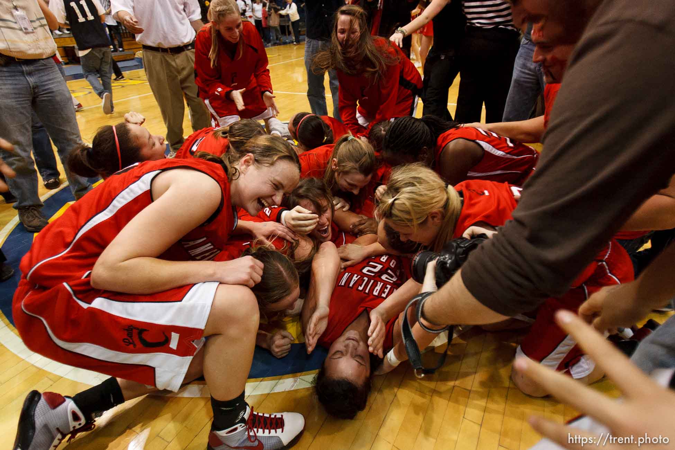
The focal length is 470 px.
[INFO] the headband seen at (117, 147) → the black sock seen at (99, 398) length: 0.79 m
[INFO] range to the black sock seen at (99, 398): 1.28 m
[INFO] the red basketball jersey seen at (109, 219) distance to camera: 1.14 m
